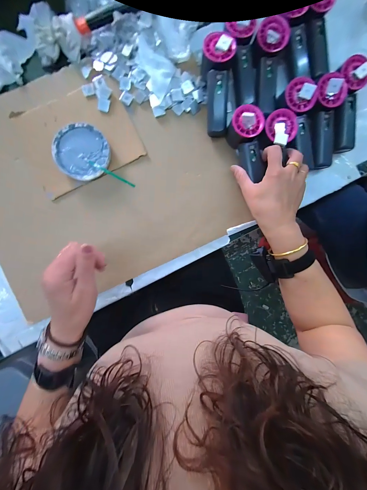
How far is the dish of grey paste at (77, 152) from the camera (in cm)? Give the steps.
Edges: (51, 152), (110, 152)
True span: about 11.2 cm
Apparent span = 110 - 51 = 59 px
Focal length: about 200 px
Depth = focal length * true span / apparent span = 200 * 11.2 / 59 = 38.0 cm
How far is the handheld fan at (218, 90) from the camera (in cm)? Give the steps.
Edges: (221, 31), (209, 136)
True span: about 19.6 cm
Apparent span = sqrt((221 - 209)^2 + (136 - 31)^2) = 106 px
Depth = focal length * true span / apparent span = 200 * 19.6 / 106 = 37.0 cm
